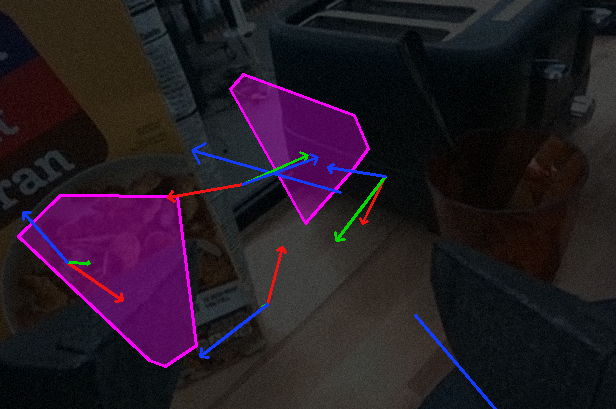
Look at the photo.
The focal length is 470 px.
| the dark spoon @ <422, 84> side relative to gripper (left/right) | right |
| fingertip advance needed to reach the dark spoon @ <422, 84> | 21.3 centimeters |
